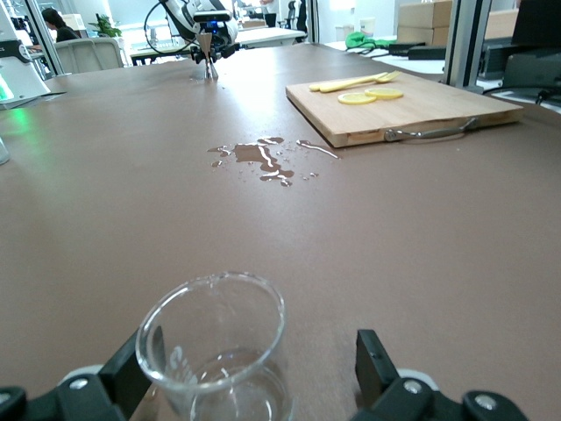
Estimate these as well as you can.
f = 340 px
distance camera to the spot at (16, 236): 29.3 cm
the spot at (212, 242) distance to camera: 25.6 cm
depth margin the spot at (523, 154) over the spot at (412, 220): 8.0 cm
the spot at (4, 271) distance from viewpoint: 25.0 cm
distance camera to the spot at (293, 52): 135.1 cm
